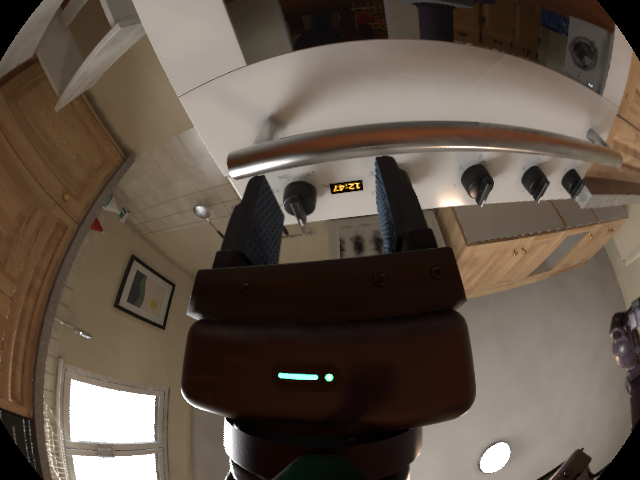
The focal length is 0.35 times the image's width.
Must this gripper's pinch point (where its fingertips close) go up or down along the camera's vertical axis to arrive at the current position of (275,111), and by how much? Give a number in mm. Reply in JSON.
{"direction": "up", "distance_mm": 76}

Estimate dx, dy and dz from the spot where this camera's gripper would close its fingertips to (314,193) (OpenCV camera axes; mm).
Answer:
(-8, -19, 103)

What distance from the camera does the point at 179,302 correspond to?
5.447ft

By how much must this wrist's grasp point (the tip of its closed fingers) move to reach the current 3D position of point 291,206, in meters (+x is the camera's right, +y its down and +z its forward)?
(-0.031, -0.003, 0.088)

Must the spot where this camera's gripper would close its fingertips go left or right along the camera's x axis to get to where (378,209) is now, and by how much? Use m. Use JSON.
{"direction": "right", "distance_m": 0.031}

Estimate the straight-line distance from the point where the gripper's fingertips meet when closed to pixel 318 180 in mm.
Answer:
107

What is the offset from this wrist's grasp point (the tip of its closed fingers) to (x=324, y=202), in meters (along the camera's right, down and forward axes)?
(0.003, -0.014, 0.129)

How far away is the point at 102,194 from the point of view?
23.04 inches

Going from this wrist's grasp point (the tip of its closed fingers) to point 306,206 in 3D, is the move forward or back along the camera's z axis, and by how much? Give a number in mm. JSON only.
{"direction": "forward", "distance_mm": 104}

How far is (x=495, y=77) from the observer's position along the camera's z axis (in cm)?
10.8

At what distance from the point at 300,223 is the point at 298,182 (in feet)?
0.145

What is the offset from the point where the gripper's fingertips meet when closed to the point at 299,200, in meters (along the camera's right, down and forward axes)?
(-0.023, -0.010, 0.090)

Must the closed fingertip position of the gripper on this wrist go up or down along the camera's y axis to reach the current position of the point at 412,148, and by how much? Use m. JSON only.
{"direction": "up", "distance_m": 0.027}

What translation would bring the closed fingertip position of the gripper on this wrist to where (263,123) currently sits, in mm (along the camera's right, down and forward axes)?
(-49, -67, 34)

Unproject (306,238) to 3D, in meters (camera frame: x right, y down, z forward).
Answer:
(-0.083, -0.009, 1.361)

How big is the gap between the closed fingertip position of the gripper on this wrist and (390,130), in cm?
5.4

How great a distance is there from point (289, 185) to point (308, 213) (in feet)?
0.122

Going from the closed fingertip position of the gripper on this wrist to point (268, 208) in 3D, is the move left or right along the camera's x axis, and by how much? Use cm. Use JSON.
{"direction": "left", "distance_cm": 3.1}

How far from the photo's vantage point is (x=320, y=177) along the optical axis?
226mm

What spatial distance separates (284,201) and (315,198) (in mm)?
33
